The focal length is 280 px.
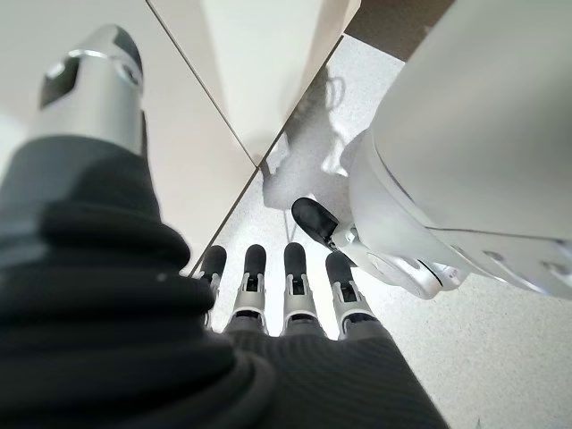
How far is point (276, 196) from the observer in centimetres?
59.8

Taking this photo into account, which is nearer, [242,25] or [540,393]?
[242,25]

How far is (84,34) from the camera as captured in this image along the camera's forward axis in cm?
16.4

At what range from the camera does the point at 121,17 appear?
0.584ft

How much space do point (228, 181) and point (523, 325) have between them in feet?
2.236

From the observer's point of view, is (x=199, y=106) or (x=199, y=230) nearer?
(x=199, y=106)

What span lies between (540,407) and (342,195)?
59.8cm

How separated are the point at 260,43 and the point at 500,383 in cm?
78.3

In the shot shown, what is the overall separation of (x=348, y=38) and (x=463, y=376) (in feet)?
2.498

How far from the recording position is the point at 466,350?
0.578 meters

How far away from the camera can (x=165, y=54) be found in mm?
222

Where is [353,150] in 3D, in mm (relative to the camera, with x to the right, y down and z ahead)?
(195, -106, 609)

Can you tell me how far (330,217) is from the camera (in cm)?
56.5

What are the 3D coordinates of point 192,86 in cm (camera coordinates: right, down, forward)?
(-6.9, -10.8, 26.9)

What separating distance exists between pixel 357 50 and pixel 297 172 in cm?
31.2

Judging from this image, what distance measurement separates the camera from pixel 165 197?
33.8 centimetres

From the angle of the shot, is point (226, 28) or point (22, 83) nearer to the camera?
point (22, 83)

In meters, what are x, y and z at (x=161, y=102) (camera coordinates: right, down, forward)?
(-0.090, -0.084, 0.245)

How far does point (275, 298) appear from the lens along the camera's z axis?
0.571m

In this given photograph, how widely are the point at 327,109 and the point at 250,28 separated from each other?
35.8cm

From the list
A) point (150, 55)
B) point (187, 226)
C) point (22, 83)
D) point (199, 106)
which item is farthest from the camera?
point (187, 226)

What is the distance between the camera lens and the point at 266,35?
33.4cm

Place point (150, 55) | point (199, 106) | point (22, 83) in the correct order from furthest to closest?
point (199, 106) → point (150, 55) → point (22, 83)
